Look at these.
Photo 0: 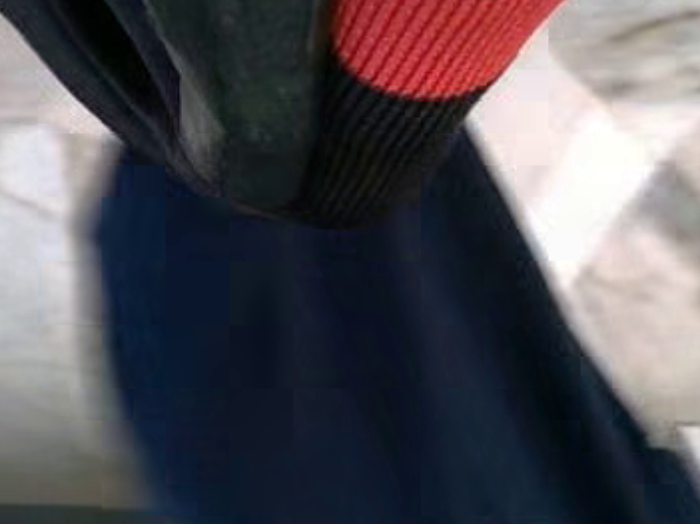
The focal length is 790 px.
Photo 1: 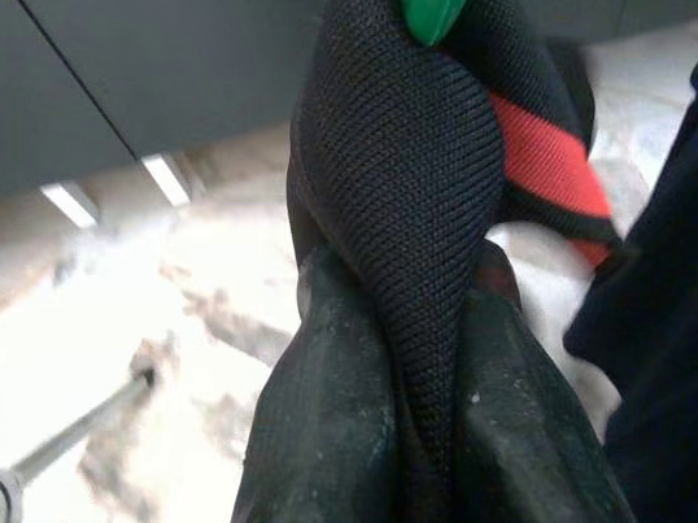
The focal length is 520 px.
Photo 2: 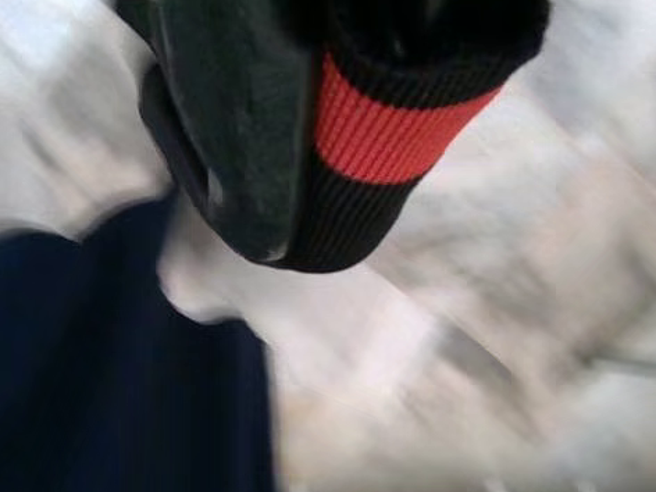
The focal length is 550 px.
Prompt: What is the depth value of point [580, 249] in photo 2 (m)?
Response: 0.833

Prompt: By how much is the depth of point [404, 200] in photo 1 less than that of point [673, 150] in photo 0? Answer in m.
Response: 0.794

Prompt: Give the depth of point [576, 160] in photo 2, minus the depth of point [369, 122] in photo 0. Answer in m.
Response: 0.701

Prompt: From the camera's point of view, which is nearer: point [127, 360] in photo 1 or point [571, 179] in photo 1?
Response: point [571, 179] in photo 1

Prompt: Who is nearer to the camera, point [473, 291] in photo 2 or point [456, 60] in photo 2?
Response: point [456, 60] in photo 2

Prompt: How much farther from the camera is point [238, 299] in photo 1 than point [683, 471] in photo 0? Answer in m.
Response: 0.620

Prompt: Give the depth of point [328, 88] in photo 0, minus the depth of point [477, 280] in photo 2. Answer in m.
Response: -0.774

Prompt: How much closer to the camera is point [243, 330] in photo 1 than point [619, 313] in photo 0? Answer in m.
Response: 0.151

